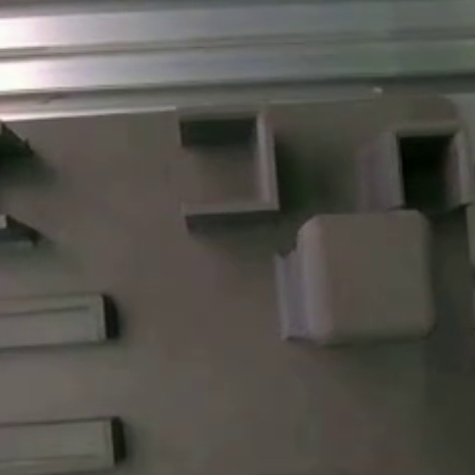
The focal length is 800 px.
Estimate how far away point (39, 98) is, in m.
0.319
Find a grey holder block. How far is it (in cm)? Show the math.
Position in the image: (356, 269)
Opposite edges: (351, 215), (358, 342)
Apparent size = √((358 - 351)² + (342 - 215)²) = 127 px
True size ≈ 2.8 cm
Depth = focal length × true size / apparent size = 800 × 2.8 / 127 = 17.6 cm
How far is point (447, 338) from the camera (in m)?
0.313
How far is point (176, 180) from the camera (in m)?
0.311
